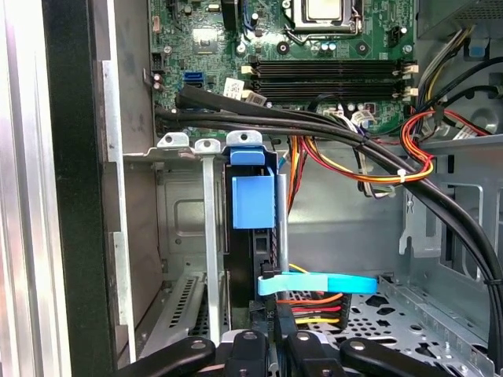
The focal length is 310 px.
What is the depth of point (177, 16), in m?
0.279
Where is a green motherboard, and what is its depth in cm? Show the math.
Location: (185, 23)
Opposite edges: (152, 54), (413, 54)
Span in pixels = 413 - 152 = 261 px
Physical span: about 24.4 cm
Distance = focal length * physical span / span in pixels = 310 * 24.4 / 261 = 29.0 cm
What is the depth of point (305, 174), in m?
0.314
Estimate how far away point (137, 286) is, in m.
0.221
